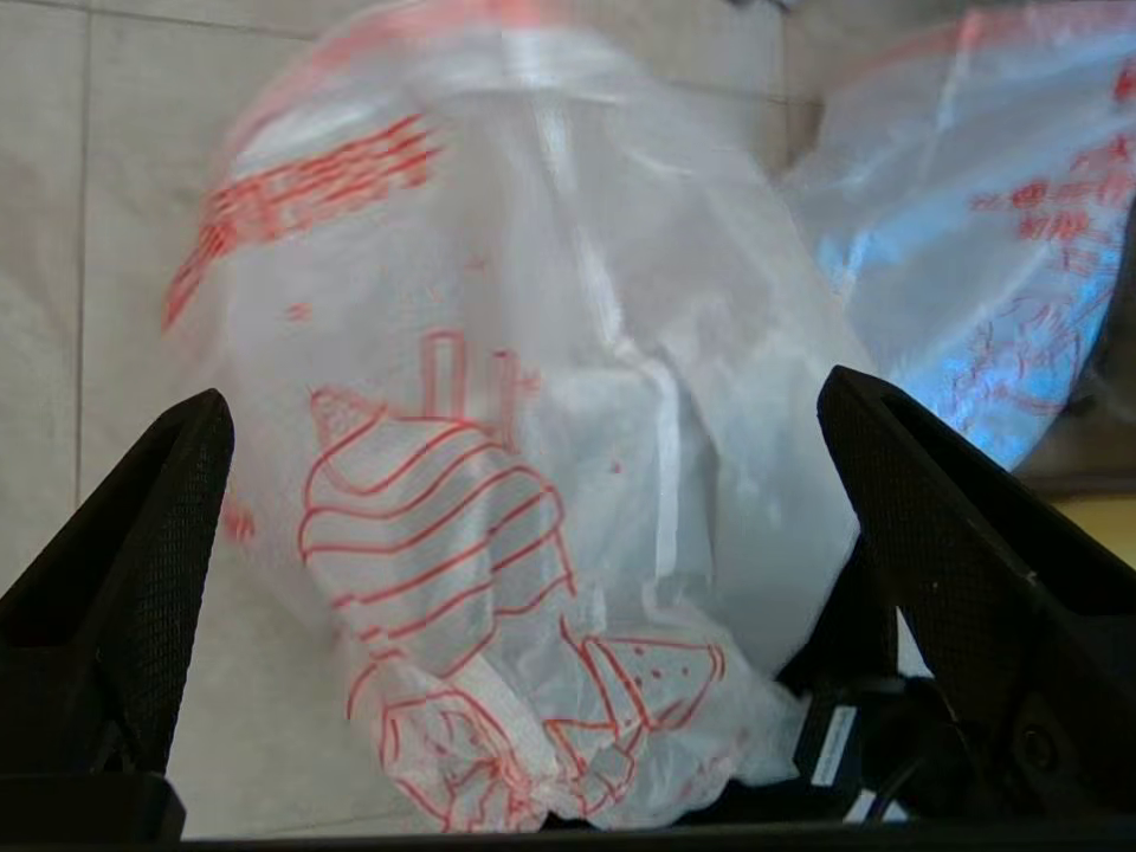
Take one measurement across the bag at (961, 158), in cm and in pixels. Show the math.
Actual span ≈ 24.1 cm
Edges: (833, 95), (1122, 239)
Span in the image = √((1122 − 833)² + (239 − 95)²) = 323 px
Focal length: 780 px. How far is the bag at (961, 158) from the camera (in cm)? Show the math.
Distance from the camera = focal length × actual span / span in the image = 780 × 24.1 / 323 = 58.2 cm
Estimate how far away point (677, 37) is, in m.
0.73
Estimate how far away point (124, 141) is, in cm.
57.9
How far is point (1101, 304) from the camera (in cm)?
59.4
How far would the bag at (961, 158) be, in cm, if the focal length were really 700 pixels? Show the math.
Distance from the camera = focal length × actual span / span in the image = 700 × 24.1 / 323 = 52.2 cm
